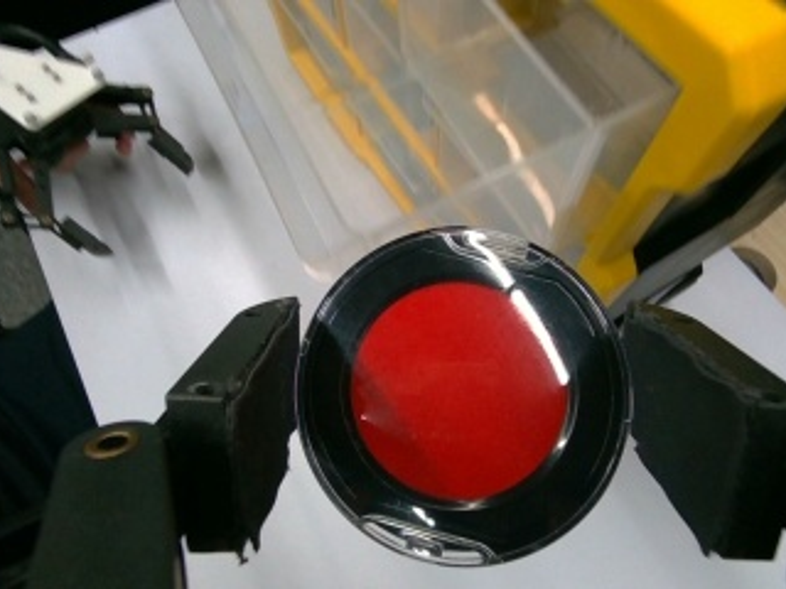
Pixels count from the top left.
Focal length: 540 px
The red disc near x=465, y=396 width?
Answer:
It measures about 1.2 in.
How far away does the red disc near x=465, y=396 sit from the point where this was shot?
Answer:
3.2 in or so.
